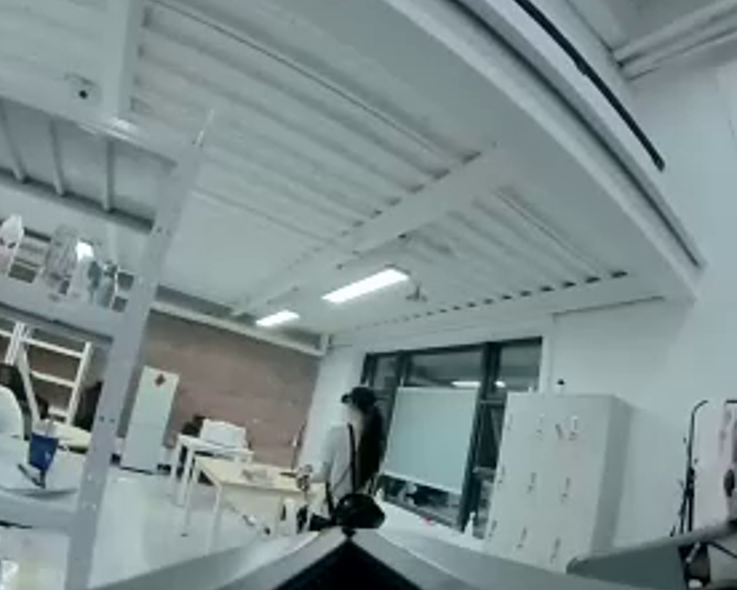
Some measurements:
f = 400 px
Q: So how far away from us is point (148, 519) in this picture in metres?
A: 3.17 meters
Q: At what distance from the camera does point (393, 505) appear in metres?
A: 4.77 meters
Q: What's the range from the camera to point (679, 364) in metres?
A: 2.62 meters
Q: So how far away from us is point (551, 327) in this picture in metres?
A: 3.72 meters
